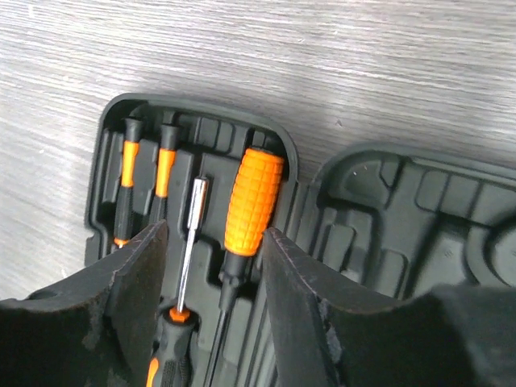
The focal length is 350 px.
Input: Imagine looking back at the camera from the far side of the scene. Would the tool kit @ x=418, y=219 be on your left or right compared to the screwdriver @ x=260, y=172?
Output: Left.
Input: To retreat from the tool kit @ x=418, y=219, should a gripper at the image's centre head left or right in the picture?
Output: Left.
